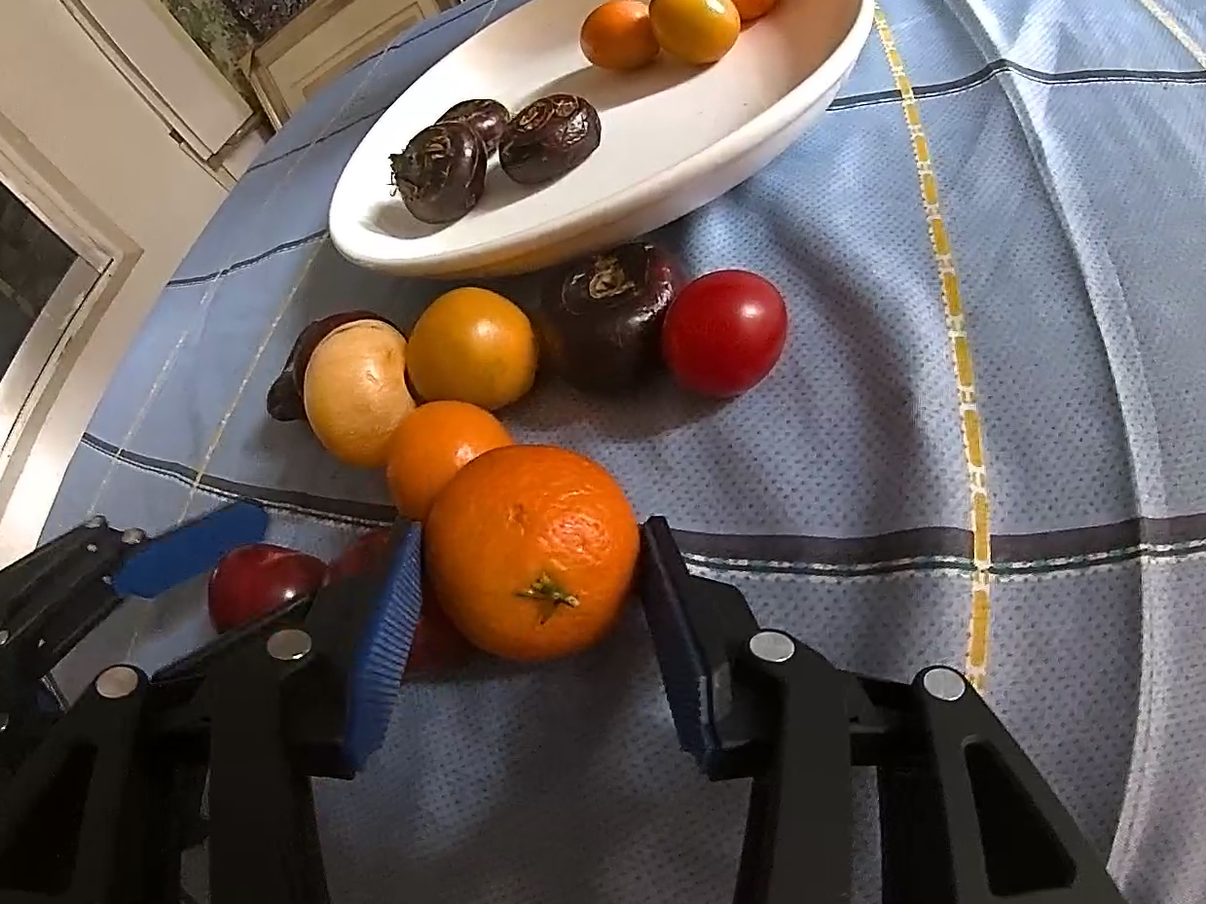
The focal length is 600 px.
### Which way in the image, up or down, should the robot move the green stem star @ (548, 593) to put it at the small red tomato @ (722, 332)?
up

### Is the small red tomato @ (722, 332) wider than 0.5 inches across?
yes

